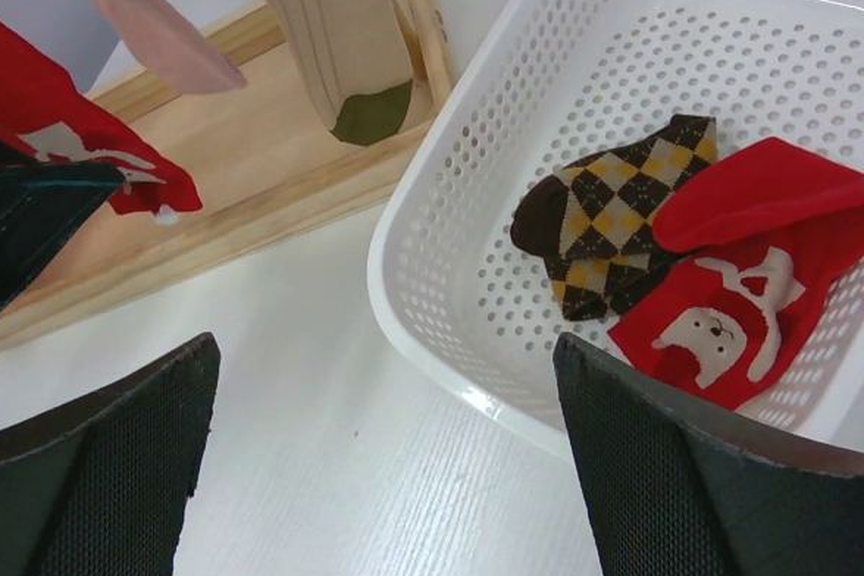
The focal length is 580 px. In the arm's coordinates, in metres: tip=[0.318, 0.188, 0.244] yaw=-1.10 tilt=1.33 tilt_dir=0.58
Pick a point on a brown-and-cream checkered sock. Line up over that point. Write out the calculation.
Brown-and-cream checkered sock: at (614, 207)
Spot straight below the gripper: (513, 430)
Offset right in the picture ≈ 0.063 m
Offset up in the picture ≈ 0.135 m
Picture right, in the arm's axes = (cos(yaw), sin(yaw)) = (cos(-1.10), sin(-1.10)) = (0.454, -0.891)
Picture up, in the arm's axes = (-sin(yaw), cos(yaw)) = (0.891, 0.454)
Move = offset right × picture right + offset up × picture up = 0.063 × (0.454, -0.891) + 0.135 × (0.891, 0.454) = (0.149, 0.005) m
Target = tip + move = (0.318, 0.188) + (0.149, 0.005) = (0.467, 0.193) m
Distance to move = √(0.149² + 0.005²) = 0.149 m
Lined up before moving (within 0.02 m)? 0.149 ≥ 0.02, so no
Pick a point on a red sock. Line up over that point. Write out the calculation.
Red sock: at (733, 296)
Spot straight below the gripper: (513, 430)
Offset right in the picture ≈ 0.111 m
Offset up in the picture ≈ 0.067 m
Picture right, in the arm's axes = (cos(yaw), sin(yaw)) = (cos(-1.10), sin(-1.10)) = (0.454, -0.891)
Picture up, in the arm's axes = (-sin(yaw), cos(yaw)) = (0.891, 0.454)
Move = offset right × picture right + offset up × picture up = 0.111 × (0.454, -0.891) + 0.067 × (0.891, 0.454) = (0.110, -0.068) m
Target = tip + move = (0.318, 0.188) + (0.110, -0.068) = (0.428, 0.120) m
Distance to move = √(0.110² + (-0.068)²) = 0.129 m
Lined up before moving (within 0.02 m)? 0.129 ≥ 0.02, so no
